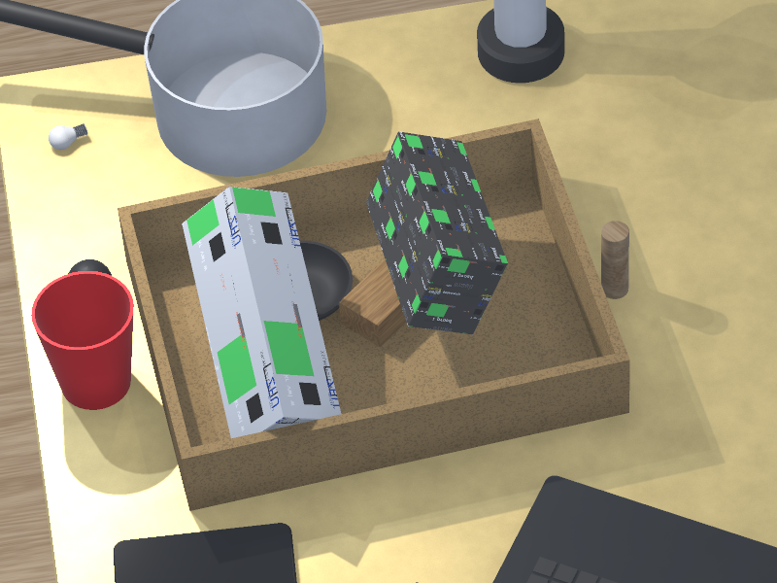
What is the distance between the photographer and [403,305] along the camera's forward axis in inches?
114.92

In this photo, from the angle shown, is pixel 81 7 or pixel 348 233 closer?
pixel 348 233

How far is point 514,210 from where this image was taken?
121.26 inches

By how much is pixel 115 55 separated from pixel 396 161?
1.395m

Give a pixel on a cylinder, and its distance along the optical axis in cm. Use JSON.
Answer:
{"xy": [615, 259], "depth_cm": 296.5}

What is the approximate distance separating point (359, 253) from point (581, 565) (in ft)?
1.365

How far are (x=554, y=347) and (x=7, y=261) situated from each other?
1.276 m

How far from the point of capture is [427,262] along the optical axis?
288.1cm

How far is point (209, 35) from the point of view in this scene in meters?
3.204

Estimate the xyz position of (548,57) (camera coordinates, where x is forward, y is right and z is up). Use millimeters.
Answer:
(3170, 154, 225)

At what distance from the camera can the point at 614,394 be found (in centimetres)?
289.7

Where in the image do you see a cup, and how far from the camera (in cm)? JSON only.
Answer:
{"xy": [87, 336], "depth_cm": 297.4}

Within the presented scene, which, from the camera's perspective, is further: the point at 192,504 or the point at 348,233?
the point at 348,233

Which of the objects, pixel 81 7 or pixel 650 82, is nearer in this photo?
pixel 650 82

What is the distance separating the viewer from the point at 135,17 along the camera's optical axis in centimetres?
434.8

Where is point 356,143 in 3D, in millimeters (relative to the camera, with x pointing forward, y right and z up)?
(3149, -30, 142)

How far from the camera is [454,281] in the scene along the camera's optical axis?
287.9cm

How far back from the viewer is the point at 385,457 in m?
2.885

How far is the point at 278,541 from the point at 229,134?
440mm
